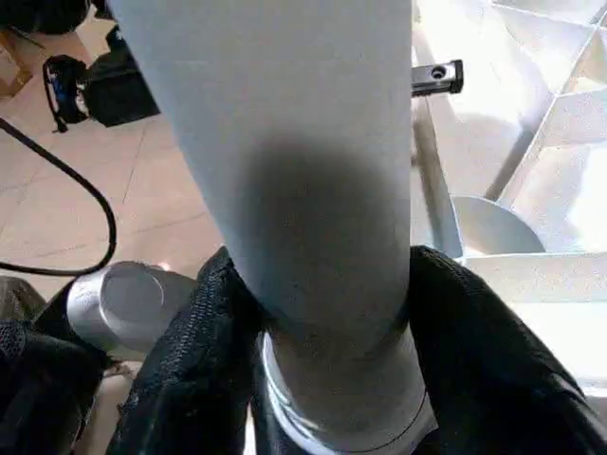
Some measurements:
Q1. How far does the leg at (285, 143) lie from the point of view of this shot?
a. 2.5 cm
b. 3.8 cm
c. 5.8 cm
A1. c

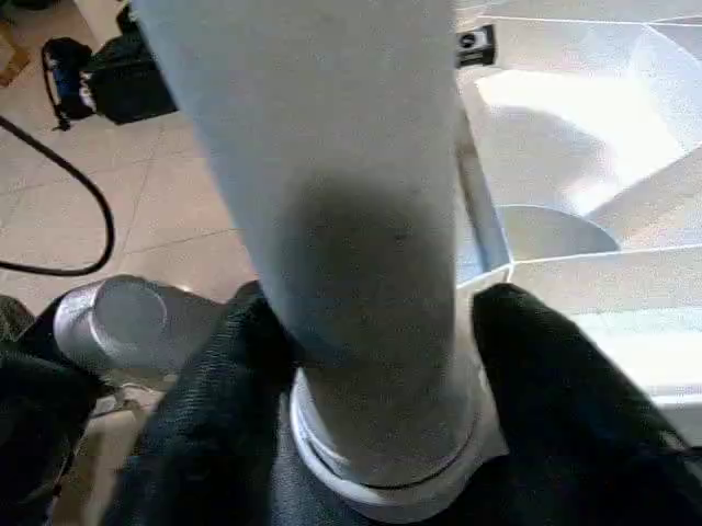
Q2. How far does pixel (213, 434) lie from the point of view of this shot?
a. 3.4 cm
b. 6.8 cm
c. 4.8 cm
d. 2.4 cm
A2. b

